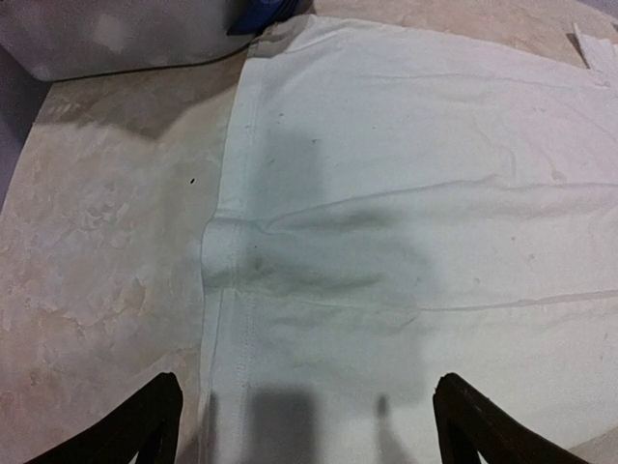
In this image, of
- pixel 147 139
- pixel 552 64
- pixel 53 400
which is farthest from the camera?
pixel 552 64

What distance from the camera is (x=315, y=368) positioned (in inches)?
6.82

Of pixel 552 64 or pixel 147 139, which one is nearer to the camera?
pixel 147 139

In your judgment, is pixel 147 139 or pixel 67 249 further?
pixel 147 139

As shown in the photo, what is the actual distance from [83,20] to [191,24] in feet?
0.308

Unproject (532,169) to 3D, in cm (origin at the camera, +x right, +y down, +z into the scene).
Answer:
(17.8, -4.5, 21.5)

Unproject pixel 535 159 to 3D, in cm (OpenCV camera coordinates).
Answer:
(18.5, -5.4, 21.9)

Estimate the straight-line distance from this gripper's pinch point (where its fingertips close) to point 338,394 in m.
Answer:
0.087

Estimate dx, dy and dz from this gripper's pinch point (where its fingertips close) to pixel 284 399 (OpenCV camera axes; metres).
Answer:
(-0.013, 0.044, 0.075)

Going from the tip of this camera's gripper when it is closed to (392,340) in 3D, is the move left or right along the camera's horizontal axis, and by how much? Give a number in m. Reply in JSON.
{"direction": "right", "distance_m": 0.049}

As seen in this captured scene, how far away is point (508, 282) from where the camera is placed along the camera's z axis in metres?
0.185

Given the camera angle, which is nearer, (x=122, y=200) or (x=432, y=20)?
(x=122, y=200)

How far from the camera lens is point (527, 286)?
183 mm

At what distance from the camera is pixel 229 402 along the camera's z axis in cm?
16.7

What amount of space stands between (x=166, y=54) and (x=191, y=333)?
0.224 m

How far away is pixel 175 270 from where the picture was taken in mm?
197

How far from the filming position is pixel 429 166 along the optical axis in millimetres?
218

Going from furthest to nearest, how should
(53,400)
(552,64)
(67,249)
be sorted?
(552,64) → (67,249) → (53,400)

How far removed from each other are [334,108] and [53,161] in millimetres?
253

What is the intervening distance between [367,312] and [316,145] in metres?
0.118

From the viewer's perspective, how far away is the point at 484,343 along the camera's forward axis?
172mm

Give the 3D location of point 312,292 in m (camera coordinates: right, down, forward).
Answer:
(0.003, 0.038, 0.189)

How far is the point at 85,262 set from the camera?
0.200 metres

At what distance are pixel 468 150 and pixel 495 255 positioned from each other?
0.082m

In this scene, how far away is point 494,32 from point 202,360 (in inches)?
16.41

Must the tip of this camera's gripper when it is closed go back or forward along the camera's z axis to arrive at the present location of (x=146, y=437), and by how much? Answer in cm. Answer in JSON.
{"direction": "back", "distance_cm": 2.4}

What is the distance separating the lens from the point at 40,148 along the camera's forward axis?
0.240 meters
